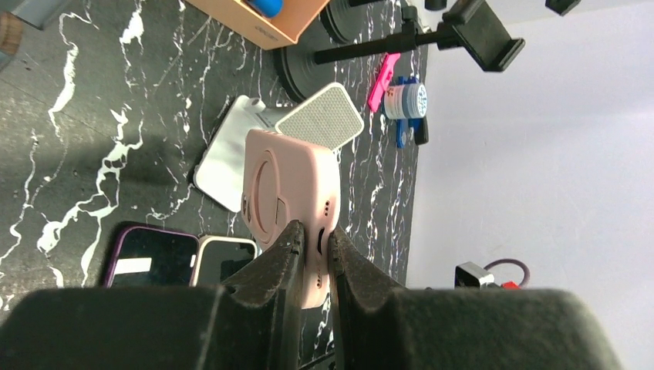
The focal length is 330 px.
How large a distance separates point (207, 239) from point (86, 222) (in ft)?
0.329

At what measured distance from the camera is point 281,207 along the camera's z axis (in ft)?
0.521

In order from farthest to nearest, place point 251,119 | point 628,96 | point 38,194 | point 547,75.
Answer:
point 547,75
point 628,96
point 251,119
point 38,194

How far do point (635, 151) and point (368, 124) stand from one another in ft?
1.777

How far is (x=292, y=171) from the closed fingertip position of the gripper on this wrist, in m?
0.027

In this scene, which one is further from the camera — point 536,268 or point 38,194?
point 536,268

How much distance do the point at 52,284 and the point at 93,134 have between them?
10.5 centimetres

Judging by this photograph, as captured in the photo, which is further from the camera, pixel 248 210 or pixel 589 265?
pixel 589 265

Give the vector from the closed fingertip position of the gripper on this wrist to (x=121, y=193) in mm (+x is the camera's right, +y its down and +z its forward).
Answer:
(-151, -13, 104)

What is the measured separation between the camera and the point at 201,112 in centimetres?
31.0

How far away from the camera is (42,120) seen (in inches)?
8.30

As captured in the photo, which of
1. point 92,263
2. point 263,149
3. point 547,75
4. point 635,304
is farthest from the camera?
point 547,75

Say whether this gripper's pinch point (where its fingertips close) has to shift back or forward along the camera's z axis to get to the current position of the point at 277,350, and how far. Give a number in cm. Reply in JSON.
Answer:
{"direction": "back", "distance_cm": 8.9}

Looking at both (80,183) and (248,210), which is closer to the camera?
(248,210)

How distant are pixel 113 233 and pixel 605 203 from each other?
842mm

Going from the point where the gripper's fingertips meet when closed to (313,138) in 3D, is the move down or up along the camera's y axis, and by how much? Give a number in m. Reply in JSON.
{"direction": "up", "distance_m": 0.063}

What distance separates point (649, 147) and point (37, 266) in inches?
36.97

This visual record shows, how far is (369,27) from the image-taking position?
58.7cm

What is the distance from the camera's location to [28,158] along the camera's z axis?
20.6cm

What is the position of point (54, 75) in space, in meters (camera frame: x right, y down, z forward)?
(-0.174, -0.074, 0.214)

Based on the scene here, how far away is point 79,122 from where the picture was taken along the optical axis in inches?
8.98

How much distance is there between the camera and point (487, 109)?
81.0 cm

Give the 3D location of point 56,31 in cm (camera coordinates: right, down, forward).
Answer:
(-17.2, -10.2, 21.4)

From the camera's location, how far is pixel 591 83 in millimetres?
705

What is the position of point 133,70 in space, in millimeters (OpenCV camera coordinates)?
(-145, -91, 256)

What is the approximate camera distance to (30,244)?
209 millimetres

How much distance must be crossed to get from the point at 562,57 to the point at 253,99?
0.758 meters
